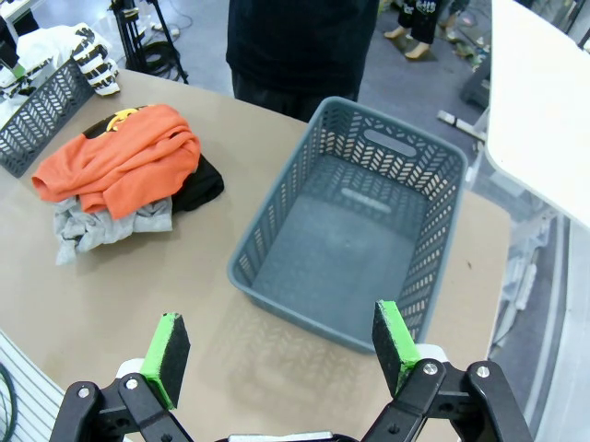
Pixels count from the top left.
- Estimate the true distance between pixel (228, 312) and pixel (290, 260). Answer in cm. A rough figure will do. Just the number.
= 12
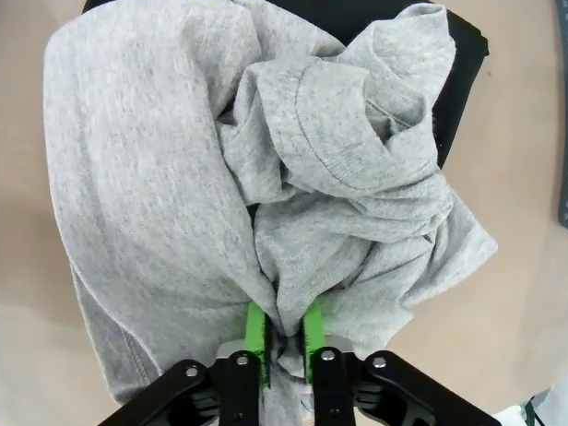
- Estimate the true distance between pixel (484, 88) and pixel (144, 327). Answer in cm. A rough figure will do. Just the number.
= 24
